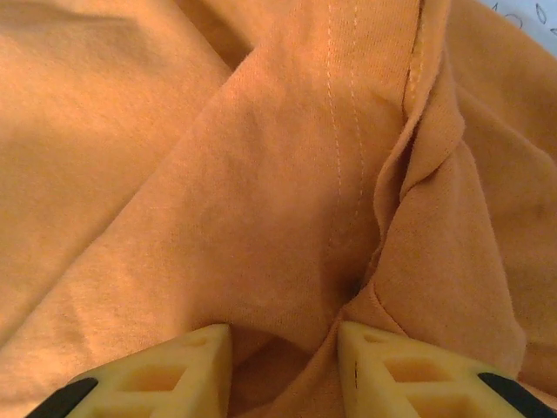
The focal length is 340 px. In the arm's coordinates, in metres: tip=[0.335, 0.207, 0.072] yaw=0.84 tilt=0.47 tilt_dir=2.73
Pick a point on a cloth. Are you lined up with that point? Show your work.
Cloth: pixel (281, 170)
Going straight down, the gripper lands at: (285, 338)
Gap right in the image ~ 0.000 m
Gap up in the image ~ 0.045 m
Image right, in the arm's axes = (cos(yaw), sin(yaw)) = (cos(0.84), sin(0.84)) = (0.667, 0.745)
Image up, in the arm's axes = (-sin(yaw), cos(yaw)) = (-0.745, 0.667)
Move = gap right * image right + gap up * image up = 0.000 * (0.667, 0.745) + 0.045 * (-0.745, 0.667) = (-0.034, 0.030) m
Goal = tip + move = (0.335, 0.207) + (-0.034, 0.030) = (0.301, 0.237) m
Distance to move = sqrt((-0.034)**2 + 0.030**2) = 0.045 m
Lined up (within 0.02 m)? 0.045 >= 0.02, so no
